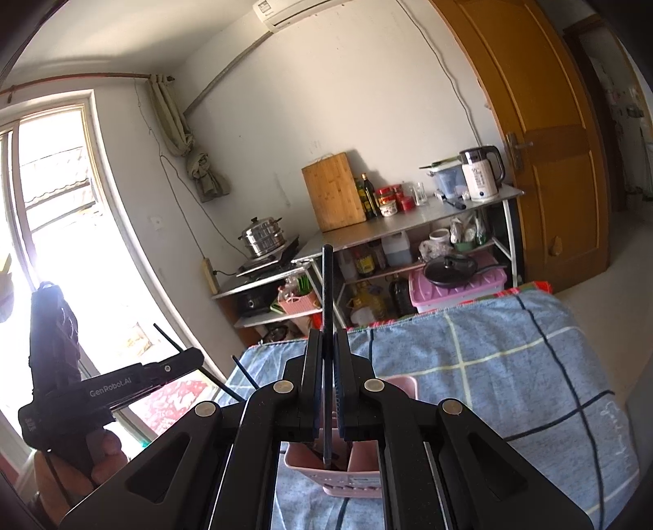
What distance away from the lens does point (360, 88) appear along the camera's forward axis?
1203mm

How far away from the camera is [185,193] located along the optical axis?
1.45 metres

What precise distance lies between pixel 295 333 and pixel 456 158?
1507 mm

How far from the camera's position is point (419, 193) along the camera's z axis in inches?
51.29

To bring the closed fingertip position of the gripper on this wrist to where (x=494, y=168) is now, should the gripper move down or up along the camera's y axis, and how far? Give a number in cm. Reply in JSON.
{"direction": "up", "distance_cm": 51.4}

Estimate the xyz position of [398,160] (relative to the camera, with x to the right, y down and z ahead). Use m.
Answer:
(0.439, -0.679, 1.354)

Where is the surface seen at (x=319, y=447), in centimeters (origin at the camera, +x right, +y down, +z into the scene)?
(-0.6, 20.3, 24.3)

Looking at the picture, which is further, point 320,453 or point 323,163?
point 323,163

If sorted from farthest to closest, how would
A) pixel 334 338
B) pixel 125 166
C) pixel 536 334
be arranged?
pixel 125 166 → pixel 536 334 → pixel 334 338

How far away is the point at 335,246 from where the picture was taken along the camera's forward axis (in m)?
1.22

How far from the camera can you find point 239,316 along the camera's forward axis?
1.68 m

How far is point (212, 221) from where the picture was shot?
5.342 feet

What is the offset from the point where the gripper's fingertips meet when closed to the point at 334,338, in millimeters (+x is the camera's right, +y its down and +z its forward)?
(3, -6, -13)

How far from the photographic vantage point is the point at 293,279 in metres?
1.43

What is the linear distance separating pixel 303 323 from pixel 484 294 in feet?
3.88

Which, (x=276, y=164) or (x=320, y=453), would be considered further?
(x=276, y=164)

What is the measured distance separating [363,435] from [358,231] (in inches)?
50.95

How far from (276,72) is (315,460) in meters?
1.88

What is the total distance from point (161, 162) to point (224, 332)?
122.2 centimetres

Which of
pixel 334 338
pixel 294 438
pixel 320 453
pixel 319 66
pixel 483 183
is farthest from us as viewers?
pixel 319 66

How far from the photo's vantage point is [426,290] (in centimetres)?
127.0

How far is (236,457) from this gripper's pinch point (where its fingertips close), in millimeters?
86

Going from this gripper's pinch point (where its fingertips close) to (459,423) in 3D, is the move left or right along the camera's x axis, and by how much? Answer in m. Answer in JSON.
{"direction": "right", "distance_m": 0.039}

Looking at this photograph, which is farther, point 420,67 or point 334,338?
point 420,67

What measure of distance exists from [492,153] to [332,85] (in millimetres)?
1020

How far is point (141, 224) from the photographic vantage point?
113.9 centimetres

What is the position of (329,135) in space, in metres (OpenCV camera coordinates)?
(0.029, -0.857, 1.388)
